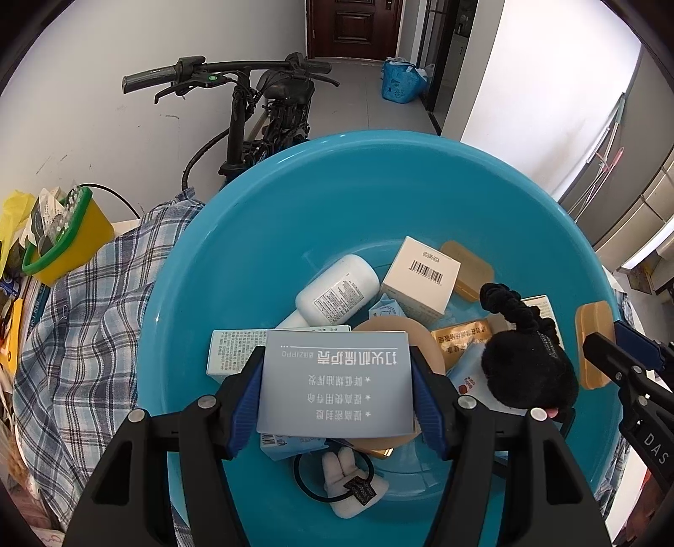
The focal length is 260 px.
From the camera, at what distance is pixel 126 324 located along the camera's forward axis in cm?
18.3

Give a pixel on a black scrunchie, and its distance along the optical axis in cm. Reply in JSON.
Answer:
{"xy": [522, 366], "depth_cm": 9.6}

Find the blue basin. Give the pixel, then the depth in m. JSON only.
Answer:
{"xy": [252, 235], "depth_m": 0.166}

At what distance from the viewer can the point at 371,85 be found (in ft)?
6.771

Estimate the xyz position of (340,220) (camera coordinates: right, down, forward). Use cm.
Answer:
(0.3, -5.3, 21.1)

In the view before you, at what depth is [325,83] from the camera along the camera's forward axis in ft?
6.745

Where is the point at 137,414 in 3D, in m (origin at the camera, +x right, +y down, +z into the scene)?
(-0.066, 0.043, 0.058)

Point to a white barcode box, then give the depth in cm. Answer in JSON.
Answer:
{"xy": [421, 277], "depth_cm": 18.6}

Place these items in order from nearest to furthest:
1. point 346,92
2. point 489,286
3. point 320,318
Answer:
point 489,286
point 320,318
point 346,92

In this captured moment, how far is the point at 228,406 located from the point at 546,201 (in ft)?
0.885

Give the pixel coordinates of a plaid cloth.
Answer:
(84,336)

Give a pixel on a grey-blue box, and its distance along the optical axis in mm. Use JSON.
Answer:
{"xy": [335, 381], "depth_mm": 100}

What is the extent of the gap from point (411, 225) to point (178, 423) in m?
0.229

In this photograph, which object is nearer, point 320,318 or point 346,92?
point 320,318

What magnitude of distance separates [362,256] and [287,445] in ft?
0.550

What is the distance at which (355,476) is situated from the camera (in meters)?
0.139

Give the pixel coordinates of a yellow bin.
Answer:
[67, 235]

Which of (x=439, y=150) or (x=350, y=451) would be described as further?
(x=439, y=150)

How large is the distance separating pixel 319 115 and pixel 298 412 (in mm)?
2122

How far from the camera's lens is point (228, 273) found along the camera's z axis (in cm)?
15.3

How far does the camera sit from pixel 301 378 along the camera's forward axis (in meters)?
0.100

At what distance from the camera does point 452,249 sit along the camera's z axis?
22.9 cm

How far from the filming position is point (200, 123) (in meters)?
0.883
